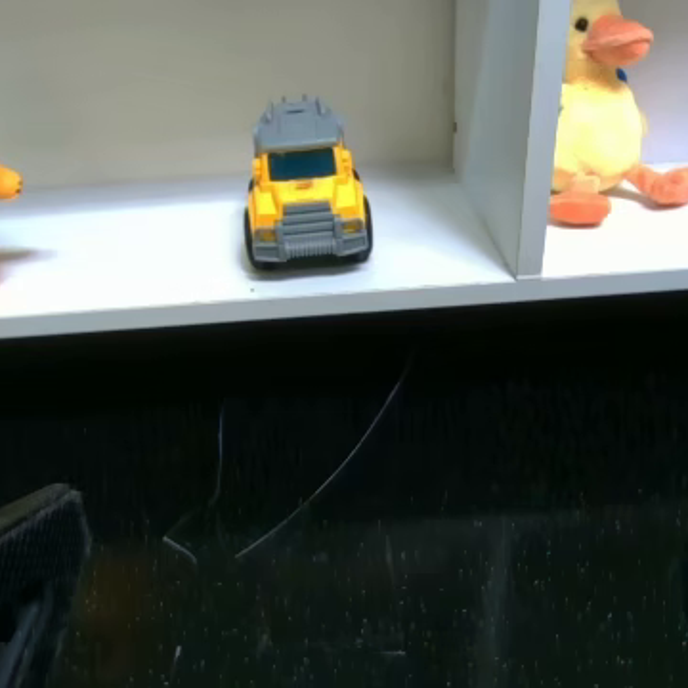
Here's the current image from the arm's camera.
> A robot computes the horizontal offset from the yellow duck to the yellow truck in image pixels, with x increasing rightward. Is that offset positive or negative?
negative
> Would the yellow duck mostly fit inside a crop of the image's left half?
no
